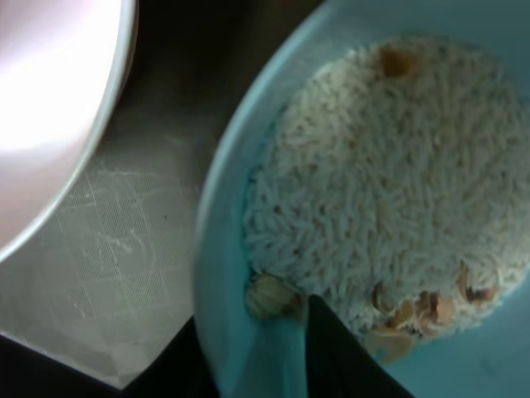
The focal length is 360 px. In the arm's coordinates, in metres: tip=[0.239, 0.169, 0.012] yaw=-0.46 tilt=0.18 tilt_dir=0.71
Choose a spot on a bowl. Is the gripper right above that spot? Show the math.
Bowl: pixel (2, 137)
Going straight down, the gripper lands at: (254, 316)
Offset right in the picture: about -0.068 m
Offset up in the picture: about 0.049 m
Picture right, in the arm's axes = (cos(yaw), sin(yaw)) = (cos(-0.46), sin(-0.46)) = (0.896, -0.444)
Picture up, in the arm's axes = (-sin(yaw), cos(yaw)) = (0.444, 0.896)
Move = offset right * picture right + offset up * picture up = -0.068 * (0.896, -0.444) + 0.049 * (0.444, 0.896) = (-0.039, 0.074) m
Goal = tip + move = (0.239, 0.169) + (-0.039, 0.074) = (0.200, 0.243) m
Length of the move = sqrt((-0.039)^2 + 0.074^2) = 0.084 m
Lined up (within 0.02 m)? 0.084 >= 0.02, so no
